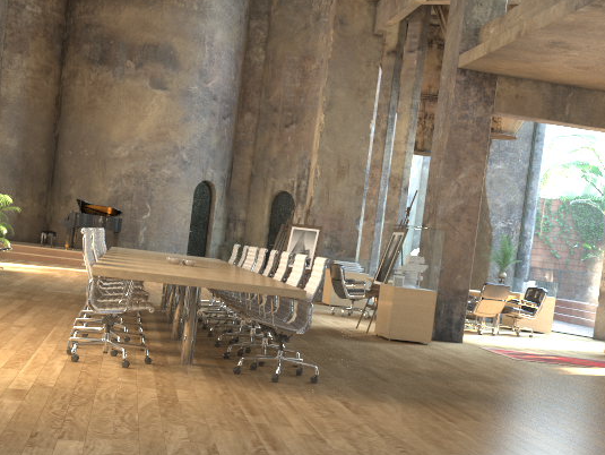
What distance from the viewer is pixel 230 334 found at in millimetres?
9893

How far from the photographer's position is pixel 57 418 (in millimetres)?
5341

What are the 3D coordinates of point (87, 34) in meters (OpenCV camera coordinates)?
(-5.78, -5.15, 27.22)

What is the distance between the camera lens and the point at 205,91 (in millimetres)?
27362

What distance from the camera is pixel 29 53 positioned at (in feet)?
88.0

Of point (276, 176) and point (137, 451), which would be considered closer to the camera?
point (137, 451)

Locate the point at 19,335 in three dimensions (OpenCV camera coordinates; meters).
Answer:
(-2.52, 0.97, 8.83)

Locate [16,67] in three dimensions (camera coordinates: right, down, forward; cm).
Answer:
(-752, -418, 2655)

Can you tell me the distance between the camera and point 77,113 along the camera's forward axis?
2721 centimetres

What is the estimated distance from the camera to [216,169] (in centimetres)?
2791

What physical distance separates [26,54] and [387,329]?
17.1 m

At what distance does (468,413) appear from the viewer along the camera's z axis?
7.35 meters

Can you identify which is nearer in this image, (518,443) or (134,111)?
(518,443)

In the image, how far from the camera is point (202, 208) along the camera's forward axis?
27.9 m

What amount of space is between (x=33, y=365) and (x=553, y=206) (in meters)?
32.1

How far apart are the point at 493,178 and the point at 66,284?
934 centimetres

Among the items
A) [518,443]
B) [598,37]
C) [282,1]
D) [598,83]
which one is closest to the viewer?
[518,443]

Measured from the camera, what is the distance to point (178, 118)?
88.4 ft

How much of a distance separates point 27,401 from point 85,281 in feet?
41.7

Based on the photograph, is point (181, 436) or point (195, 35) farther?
point (195, 35)

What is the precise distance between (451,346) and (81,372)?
726 centimetres

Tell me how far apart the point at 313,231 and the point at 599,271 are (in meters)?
22.4

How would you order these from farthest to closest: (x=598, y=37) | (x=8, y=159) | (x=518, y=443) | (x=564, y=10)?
1. (x=8, y=159)
2. (x=598, y=37)
3. (x=564, y=10)
4. (x=518, y=443)
